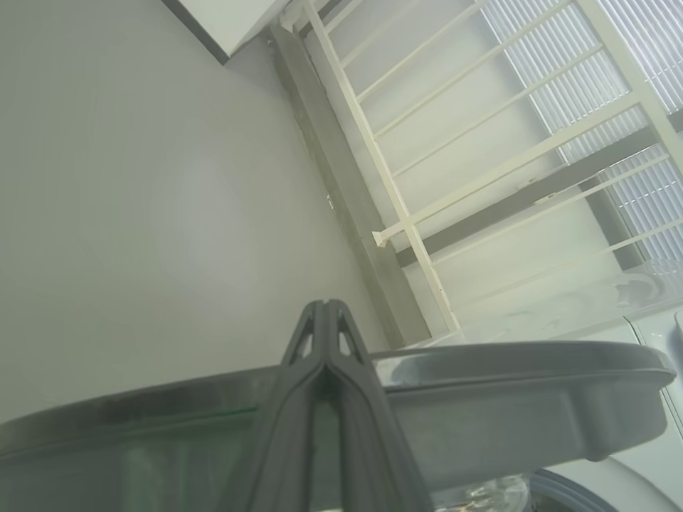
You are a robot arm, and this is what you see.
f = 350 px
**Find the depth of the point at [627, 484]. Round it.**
35 centimetres

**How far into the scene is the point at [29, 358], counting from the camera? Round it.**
48 centimetres

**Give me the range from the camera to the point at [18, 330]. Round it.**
49 centimetres

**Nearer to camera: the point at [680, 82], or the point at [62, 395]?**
The point at [62, 395]

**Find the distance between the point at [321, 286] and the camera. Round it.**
104 centimetres

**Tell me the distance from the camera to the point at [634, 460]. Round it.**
34 centimetres

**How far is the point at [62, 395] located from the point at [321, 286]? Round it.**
65 centimetres

